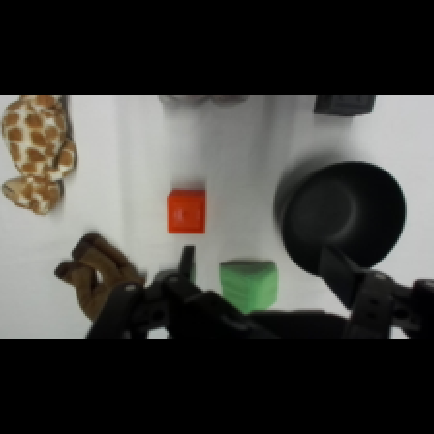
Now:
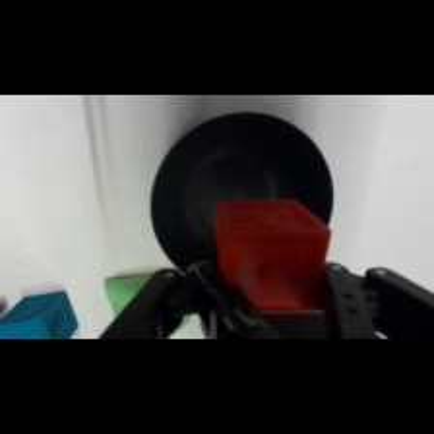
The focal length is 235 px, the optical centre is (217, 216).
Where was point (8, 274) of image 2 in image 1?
[155, 252]
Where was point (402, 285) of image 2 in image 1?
on the gripper
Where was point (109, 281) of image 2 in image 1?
[222, 264]
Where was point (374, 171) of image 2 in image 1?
[423, 201]
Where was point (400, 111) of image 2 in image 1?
out of view
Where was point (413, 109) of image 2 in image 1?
out of view
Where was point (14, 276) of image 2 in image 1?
[158, 253]
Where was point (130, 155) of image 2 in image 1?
[256, 178]
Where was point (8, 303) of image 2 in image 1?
[149, 272]
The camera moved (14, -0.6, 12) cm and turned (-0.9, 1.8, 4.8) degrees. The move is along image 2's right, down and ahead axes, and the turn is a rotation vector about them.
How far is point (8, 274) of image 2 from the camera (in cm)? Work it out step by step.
Same point in image 1: (155, 252)
Lens distortion: small
With the camera's turn undone = (155, 252) rotated by (0.9, -1.8, -4.8) degrees = (150, 254)
Shift in x = 150 - 8 = 142 px
Pixels from centre = 150 - 217 = -67 px
Depth = (focal length * move right - pixels from centre * move ahead) / shift = (235 * 14 - (-67) * 12) / 142 = (3290 - (-804)) / 142 = 4094 / 142 = 28.8 cm
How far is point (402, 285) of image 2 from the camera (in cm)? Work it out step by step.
Same point in image 1: it moves with the camera, so can't triangulate
Depth by eye: about 10.5 cm
